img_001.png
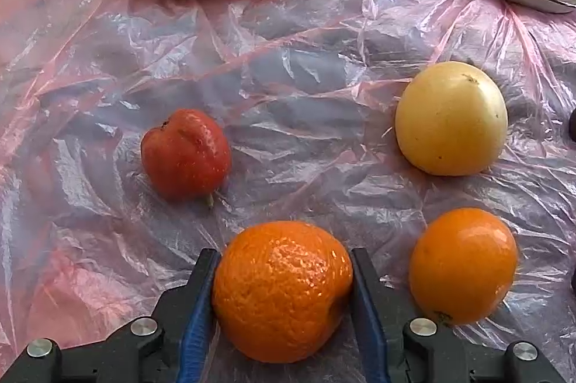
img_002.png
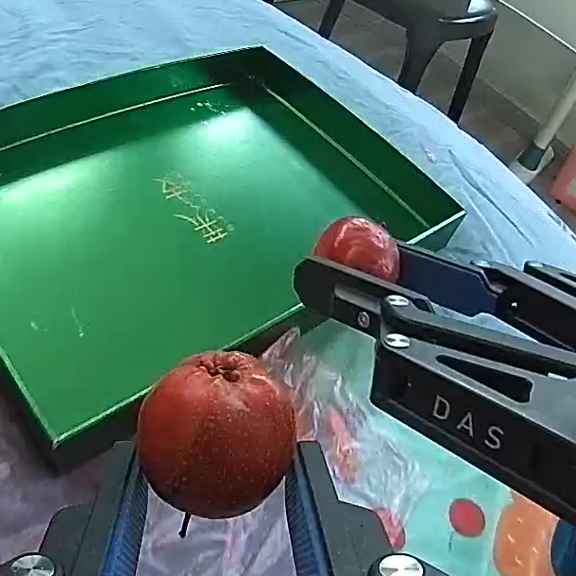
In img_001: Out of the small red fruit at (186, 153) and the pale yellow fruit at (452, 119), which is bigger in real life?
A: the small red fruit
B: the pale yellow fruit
B

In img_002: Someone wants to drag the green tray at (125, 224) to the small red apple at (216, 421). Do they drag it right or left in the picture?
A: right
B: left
A

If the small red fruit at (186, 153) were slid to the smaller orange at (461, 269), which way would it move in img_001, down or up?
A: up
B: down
B

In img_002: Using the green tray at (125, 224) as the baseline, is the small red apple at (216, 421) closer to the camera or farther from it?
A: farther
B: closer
B

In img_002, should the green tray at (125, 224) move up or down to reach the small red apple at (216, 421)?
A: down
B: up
A

